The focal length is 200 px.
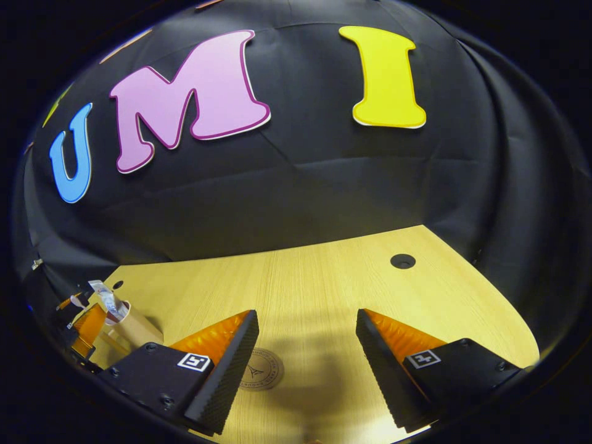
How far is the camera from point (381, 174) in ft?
1.268

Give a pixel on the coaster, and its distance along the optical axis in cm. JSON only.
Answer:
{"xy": [259, 369], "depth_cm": 19.2}

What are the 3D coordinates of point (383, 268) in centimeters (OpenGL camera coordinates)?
(17.0, -10.2, -35.0)

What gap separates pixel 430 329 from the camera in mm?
190

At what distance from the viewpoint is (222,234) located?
0.456 m

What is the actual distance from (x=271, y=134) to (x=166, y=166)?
8.97 inches

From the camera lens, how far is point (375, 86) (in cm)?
27.2

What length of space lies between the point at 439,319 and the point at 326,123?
41.7 cm

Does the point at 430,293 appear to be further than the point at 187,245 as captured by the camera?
No

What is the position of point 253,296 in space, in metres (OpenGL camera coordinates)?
(-0.080, -0.158, -0.342)

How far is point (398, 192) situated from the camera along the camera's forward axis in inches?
16.31

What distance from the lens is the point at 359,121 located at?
0.320 meters

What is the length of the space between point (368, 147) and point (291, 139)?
15.2 centimetres

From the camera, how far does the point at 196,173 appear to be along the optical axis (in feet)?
1.167

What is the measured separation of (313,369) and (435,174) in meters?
0.505

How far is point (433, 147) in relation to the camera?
1.125 feet

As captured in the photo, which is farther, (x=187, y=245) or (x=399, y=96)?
(x=187, y=245)

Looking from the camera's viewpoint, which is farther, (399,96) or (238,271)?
(238,271)
